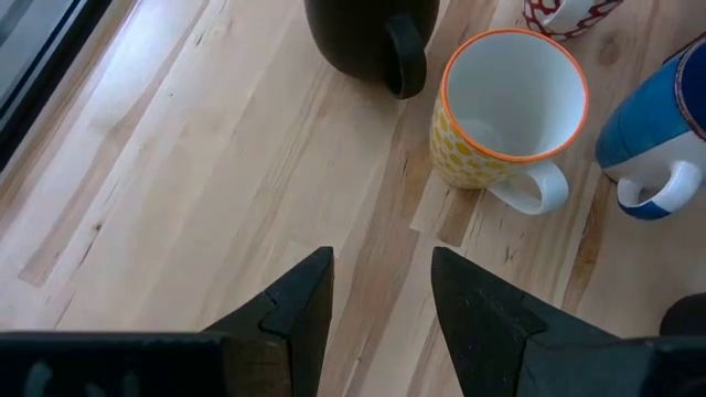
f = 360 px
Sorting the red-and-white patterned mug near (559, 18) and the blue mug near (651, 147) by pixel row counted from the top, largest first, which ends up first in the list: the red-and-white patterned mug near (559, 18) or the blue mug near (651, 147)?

The blue mug

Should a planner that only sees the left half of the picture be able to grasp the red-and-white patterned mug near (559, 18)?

No

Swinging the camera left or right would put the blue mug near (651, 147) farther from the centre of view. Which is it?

Left

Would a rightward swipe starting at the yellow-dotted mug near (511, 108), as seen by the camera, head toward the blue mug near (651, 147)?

Yes

